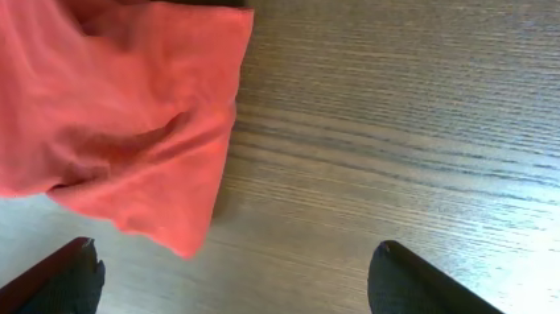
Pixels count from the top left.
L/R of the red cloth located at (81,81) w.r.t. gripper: Left
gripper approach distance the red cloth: 128 millimetres
